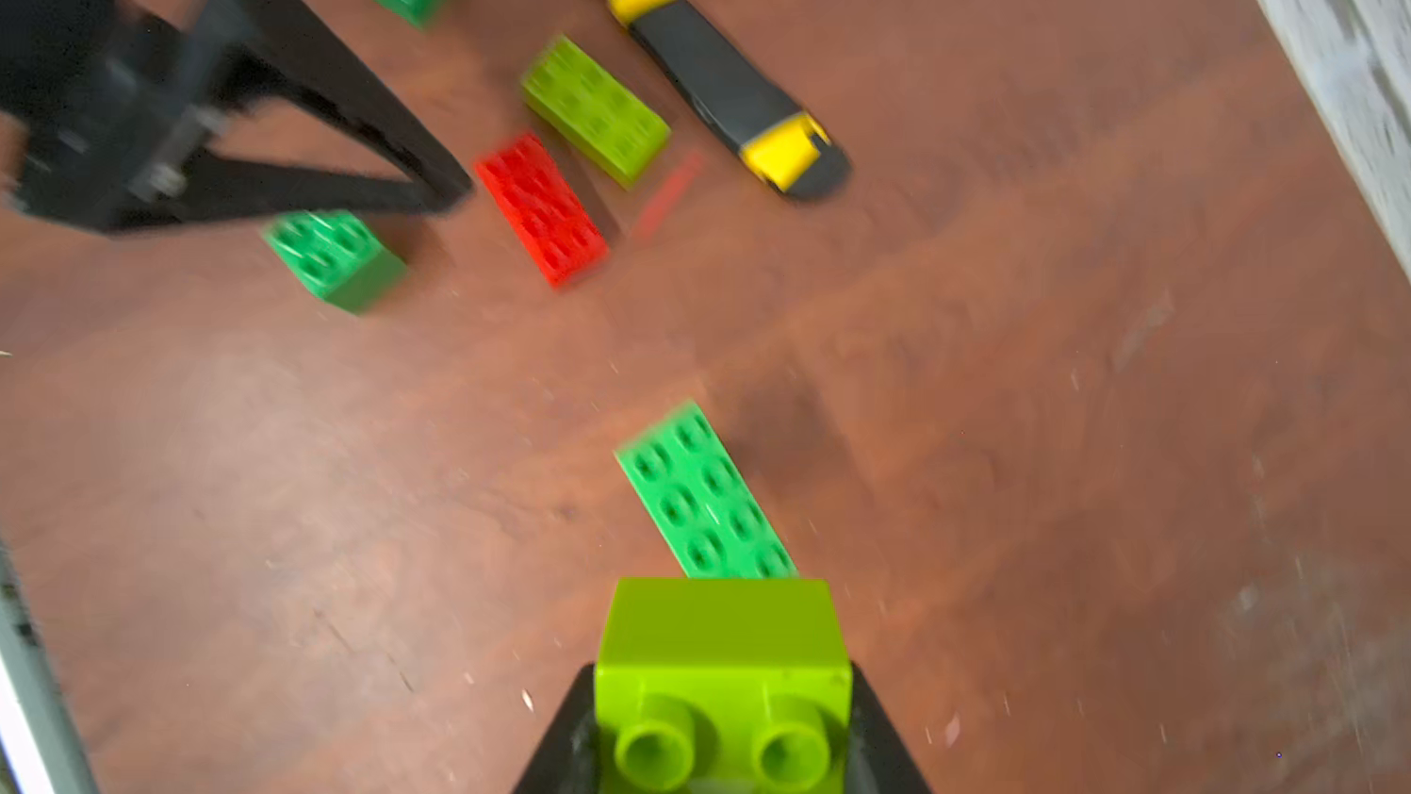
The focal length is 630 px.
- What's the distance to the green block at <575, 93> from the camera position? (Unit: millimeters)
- 299 millimeters
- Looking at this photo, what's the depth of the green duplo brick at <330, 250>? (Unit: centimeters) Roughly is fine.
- 26 centimeters
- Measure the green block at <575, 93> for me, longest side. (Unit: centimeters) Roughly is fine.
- 7 centimeters
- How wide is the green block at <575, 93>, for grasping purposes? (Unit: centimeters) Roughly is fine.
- 4 centimeters
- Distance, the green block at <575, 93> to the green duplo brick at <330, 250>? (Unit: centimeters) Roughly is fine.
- 12 centimeters
